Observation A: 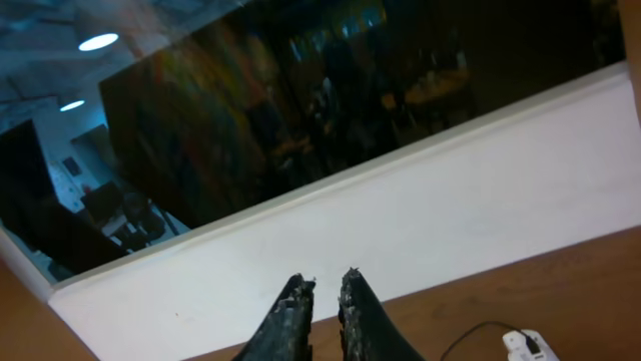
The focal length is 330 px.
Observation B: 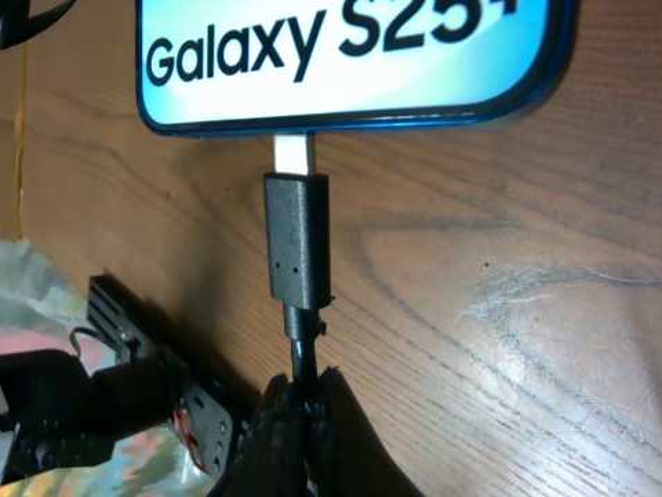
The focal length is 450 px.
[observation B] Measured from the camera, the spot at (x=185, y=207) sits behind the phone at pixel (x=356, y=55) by 0.350 metres.
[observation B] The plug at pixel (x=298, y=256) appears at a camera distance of 0.081 metres.
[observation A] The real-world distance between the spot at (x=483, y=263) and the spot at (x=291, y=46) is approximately 0.709 metres.
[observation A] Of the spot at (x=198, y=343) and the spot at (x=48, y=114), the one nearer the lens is the spot at (x=48, y=114).
